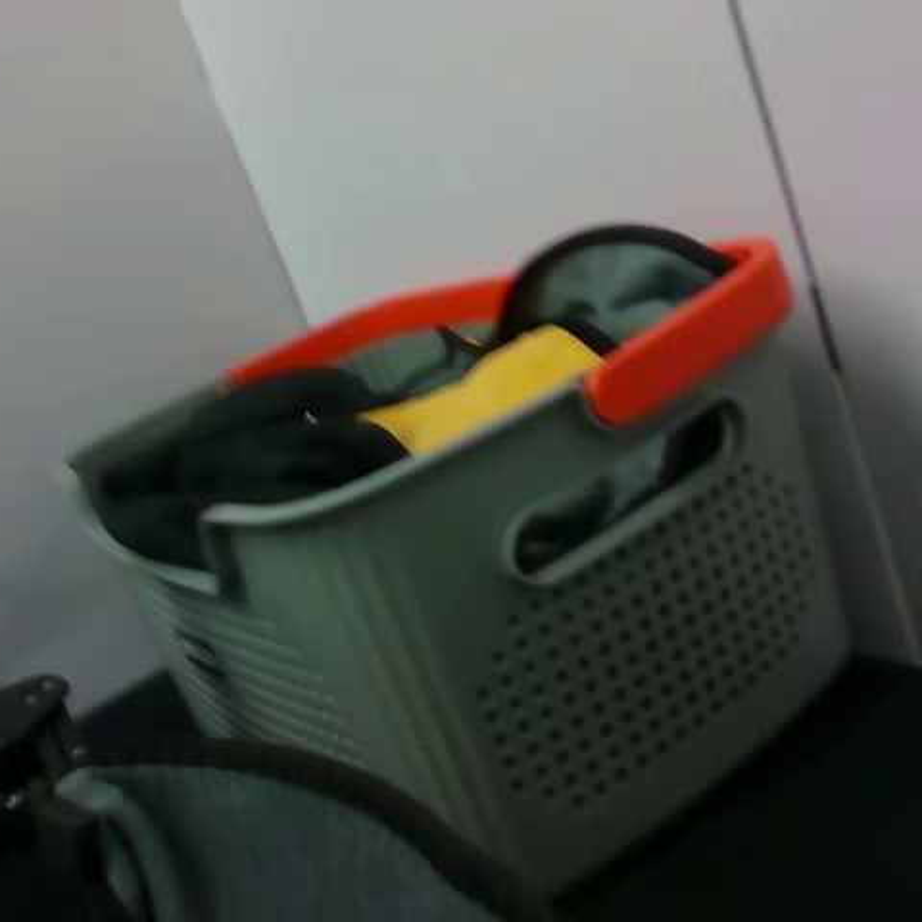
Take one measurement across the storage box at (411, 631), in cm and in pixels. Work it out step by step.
Real span ≈ 33.8 cm
Edge pixels: (185, 694), (818, 518)
Span in the image = √((818 − 185)² + (694 − 518)²) = 657 px
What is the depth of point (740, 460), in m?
0.483
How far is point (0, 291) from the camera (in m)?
0.786
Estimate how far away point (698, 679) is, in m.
0.497
